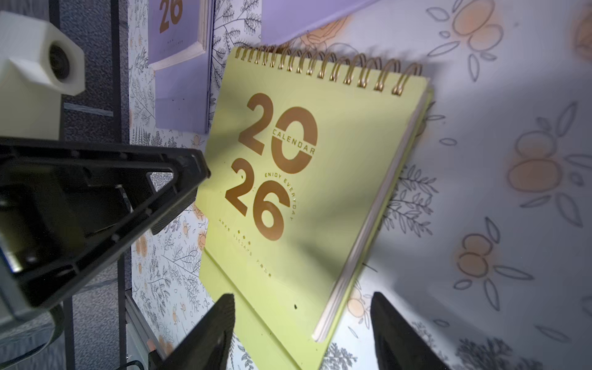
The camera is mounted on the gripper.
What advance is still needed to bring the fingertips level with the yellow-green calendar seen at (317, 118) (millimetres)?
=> 59 mm
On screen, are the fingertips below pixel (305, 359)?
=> no
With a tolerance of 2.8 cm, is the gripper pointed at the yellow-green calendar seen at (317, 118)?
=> no
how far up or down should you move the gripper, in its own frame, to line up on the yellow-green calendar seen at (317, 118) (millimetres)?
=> up: 67 mm
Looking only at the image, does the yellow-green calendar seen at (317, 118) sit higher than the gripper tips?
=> yes
